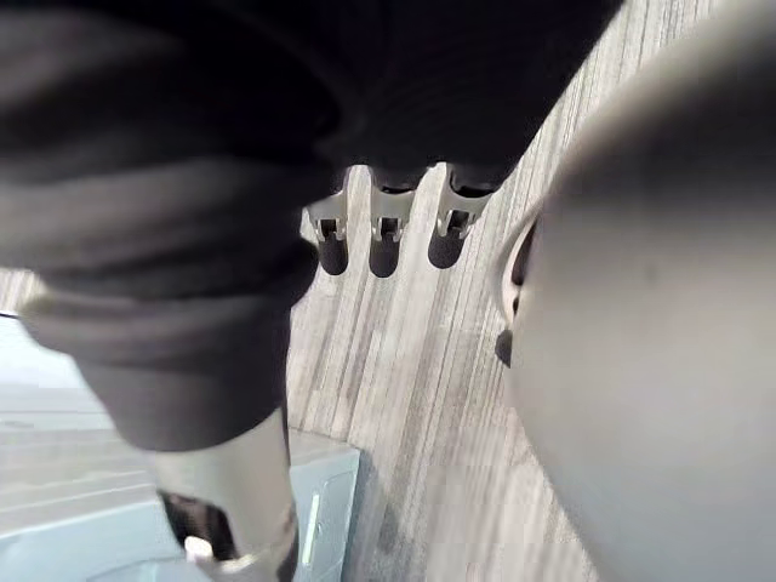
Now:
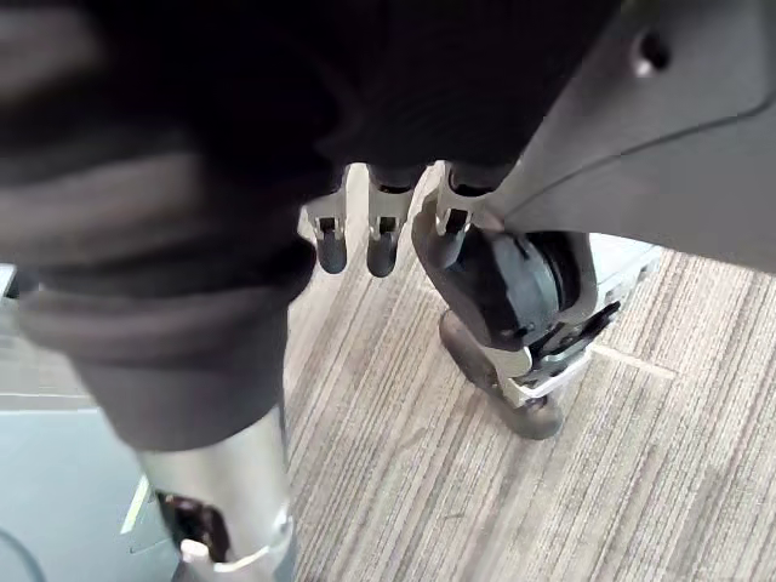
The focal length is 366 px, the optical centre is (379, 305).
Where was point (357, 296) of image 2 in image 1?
[451, 321]
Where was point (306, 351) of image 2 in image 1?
[417, 377]
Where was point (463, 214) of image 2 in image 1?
on the gripper
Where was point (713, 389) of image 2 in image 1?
out of view
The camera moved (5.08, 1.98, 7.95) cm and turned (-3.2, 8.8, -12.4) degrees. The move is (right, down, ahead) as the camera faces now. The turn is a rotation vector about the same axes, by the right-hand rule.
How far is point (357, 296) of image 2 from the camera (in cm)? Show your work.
In image 1: (451, 321)
Lens distortion: small
With the camera's turn undone = (451, 321) rotated by (3.2, -8.8, 12.4) degrees = (391, 309)
Shift in x = 391 − 357 = 34 px
Pixels from centre = 391 − 379 = 12 px
Depth = (focal length × move right − pixels from centre × move ahead) ÷ shift = (366 × 5.08 − 12 × 7.95) ÷ 34 = (1859.28 − 95.4) ÷ 34 = 1763.88 ÷ 34 = 51.9 cm
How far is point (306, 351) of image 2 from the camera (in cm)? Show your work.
In image 1: (417, 377)
Lens distortion: small
With the camera's turn undone = (417, 377) rotated by (3.2, -8.8, 12.4) degrees = (347, 356)
Shift in x = 347 − 306 = 41 px
Pixels from centre = 347 − 379 = -32 px
Depth = (focal length × move right − pixels from centre × move ahead) ÷ shift = (366 × 5.08 − (-32) × 7.95) ÷ 41 = (1859.28 − (-254.4)) ÷ 41 = 2113.68 ÷ 41 = 51.6 cm
